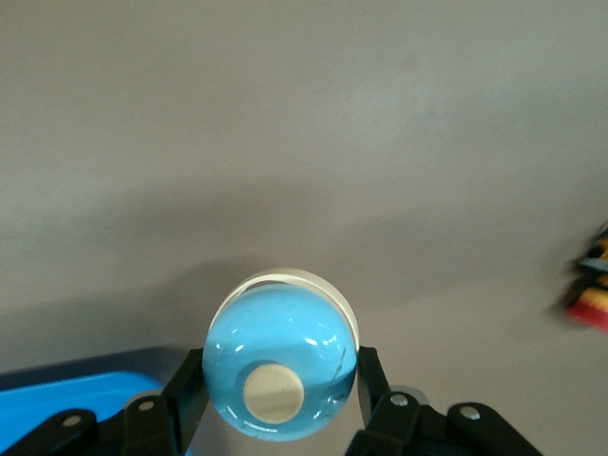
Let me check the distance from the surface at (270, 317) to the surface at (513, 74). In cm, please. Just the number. 23.0
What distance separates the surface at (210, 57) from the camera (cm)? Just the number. 22.9
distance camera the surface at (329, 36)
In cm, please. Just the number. 23.0
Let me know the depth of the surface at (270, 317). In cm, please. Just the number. 12.5
